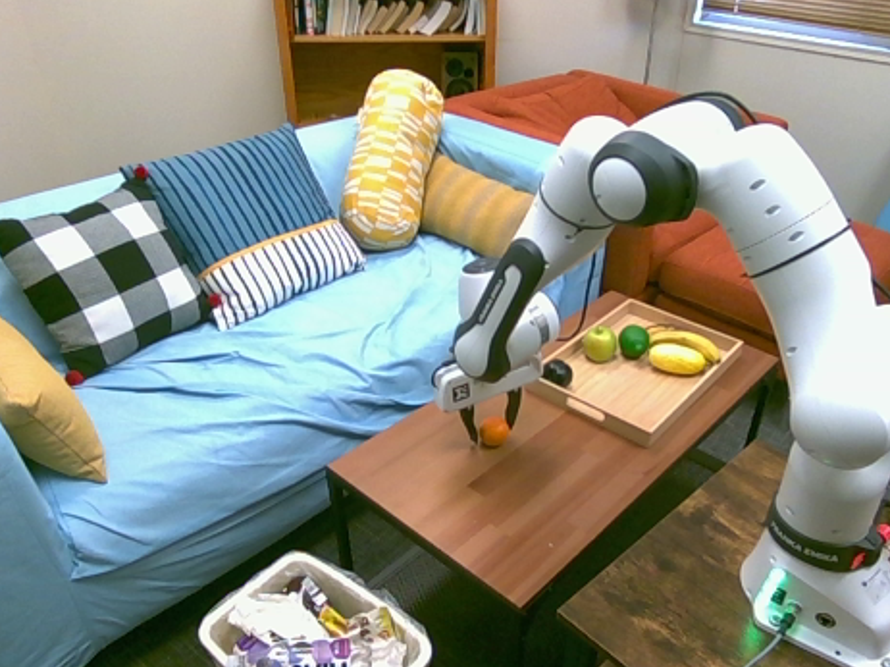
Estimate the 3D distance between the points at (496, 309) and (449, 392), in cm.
25.8
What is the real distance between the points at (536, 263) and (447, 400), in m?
0.368
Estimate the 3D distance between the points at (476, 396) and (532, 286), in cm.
34.3
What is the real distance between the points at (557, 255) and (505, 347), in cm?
16.2
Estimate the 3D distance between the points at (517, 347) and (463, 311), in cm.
14.4
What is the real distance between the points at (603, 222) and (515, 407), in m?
0.486
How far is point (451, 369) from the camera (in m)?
1.271
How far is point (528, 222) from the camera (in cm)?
100.4
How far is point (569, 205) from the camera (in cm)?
95.4
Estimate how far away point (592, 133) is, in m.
0.903
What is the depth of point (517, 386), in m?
1.341
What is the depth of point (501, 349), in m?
1.084
